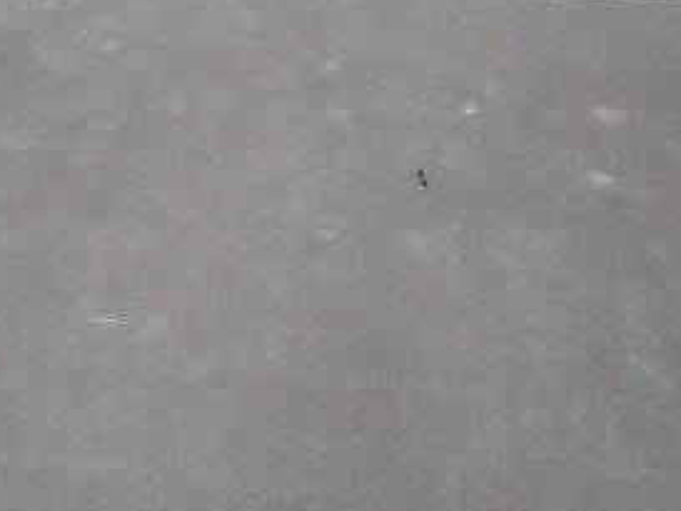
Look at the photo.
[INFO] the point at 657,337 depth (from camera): 0.393m
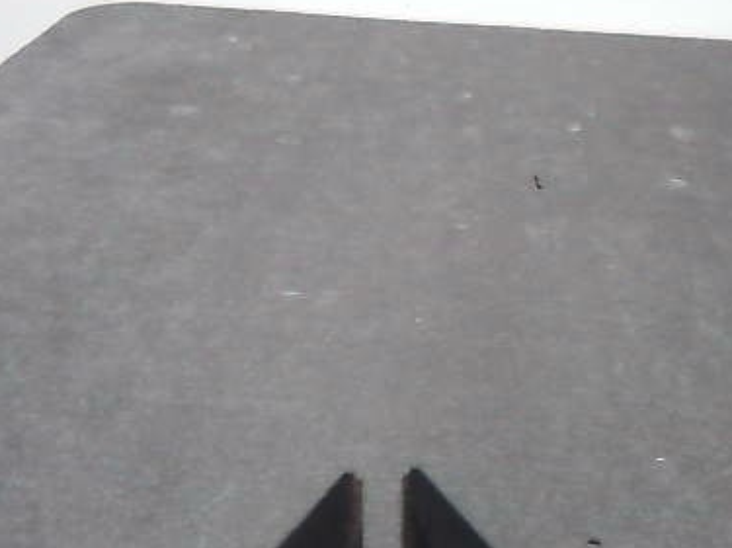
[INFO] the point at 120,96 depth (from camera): 0.560m
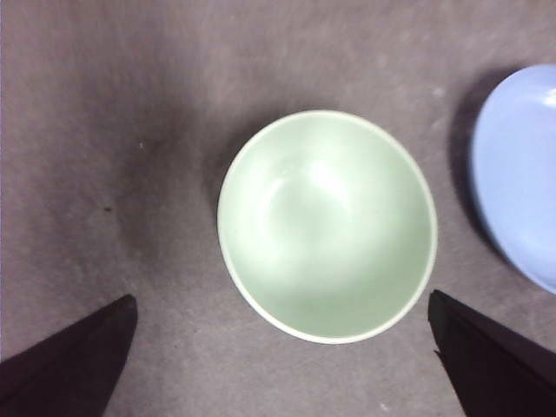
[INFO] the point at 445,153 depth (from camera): 0.326m
